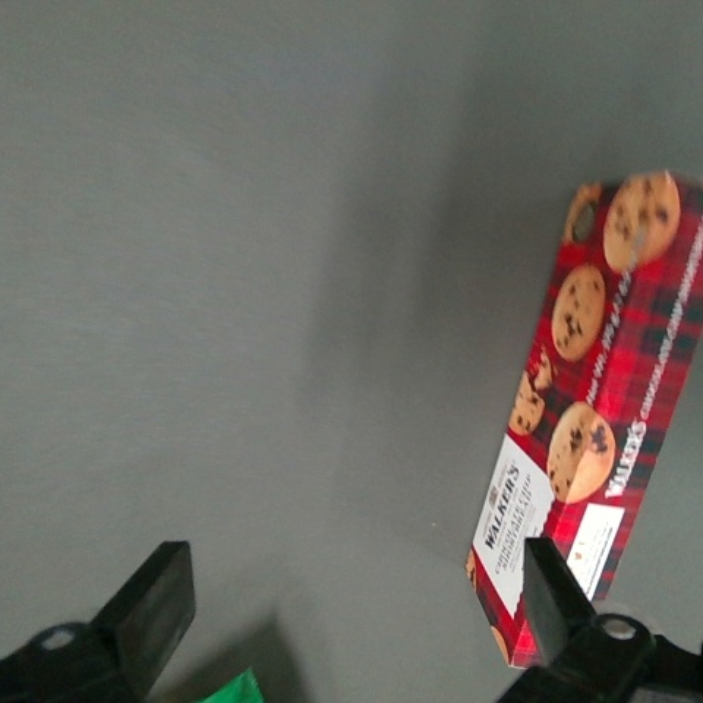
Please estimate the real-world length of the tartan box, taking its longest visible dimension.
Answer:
23.2 cm
